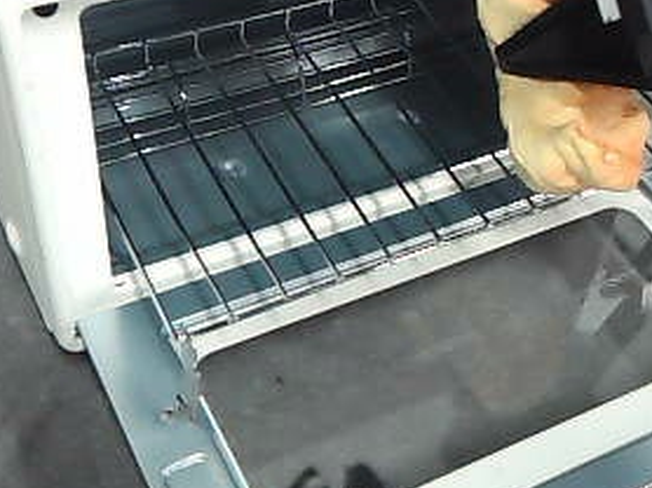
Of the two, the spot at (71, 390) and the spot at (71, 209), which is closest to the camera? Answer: the spot at (71, 209)
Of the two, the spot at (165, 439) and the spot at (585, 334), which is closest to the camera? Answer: the spot at (165, 439)
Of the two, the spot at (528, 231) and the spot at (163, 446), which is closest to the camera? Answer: the spot at (163, 446)
